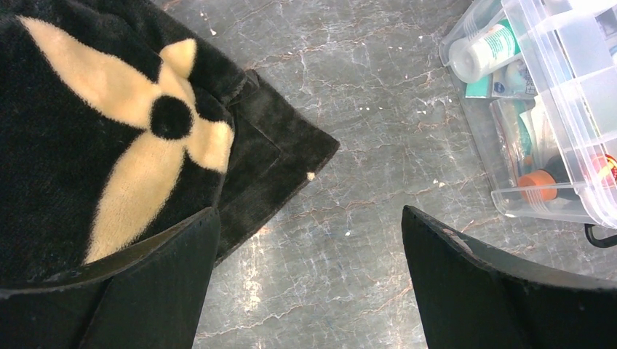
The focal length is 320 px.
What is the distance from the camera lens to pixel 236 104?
311 mm

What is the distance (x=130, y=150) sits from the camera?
0.584 feet

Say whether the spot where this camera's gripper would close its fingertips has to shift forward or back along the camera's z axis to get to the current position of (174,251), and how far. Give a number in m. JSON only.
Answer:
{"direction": "back", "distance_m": 0.049}

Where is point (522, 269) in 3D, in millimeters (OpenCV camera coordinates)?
(52, 23, 77)

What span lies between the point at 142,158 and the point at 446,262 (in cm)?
16.9

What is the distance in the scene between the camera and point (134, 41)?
8.13 inches

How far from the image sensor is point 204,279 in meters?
0.129

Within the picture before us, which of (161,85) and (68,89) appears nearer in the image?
(68,89)

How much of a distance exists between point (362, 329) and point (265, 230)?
0.138 meters

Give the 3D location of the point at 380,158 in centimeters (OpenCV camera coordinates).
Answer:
(6.9, -1.7, 32.9)

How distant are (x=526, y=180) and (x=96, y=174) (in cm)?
34.0

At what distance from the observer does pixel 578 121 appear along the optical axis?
209 millimetres

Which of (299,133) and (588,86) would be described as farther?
(299,133)

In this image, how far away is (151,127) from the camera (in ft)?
0.633

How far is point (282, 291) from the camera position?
313 millimetres

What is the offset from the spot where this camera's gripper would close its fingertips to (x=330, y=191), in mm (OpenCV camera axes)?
(20, -2, 175)

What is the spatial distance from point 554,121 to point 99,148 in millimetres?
286

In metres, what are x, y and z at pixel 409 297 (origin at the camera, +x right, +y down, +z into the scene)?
(0.097, 0.123, 0.316)

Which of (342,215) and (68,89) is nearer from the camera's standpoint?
(68,89)

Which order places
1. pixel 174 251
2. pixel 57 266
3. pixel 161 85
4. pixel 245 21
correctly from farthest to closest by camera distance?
pixel 245 21 > pixel 161 85 > pixel 57 266 > pixel 174 251

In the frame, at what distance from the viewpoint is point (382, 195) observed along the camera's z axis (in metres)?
0.325

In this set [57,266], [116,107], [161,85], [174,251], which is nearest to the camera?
[174,251]

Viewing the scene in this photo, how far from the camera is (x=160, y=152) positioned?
7.62 inches

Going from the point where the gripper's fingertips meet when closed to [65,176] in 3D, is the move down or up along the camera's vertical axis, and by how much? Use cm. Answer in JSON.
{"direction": "up", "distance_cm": 1.8}

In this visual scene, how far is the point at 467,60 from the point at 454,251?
293 millimetres

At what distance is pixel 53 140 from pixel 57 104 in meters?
0.018

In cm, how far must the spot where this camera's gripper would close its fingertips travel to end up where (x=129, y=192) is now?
10.4
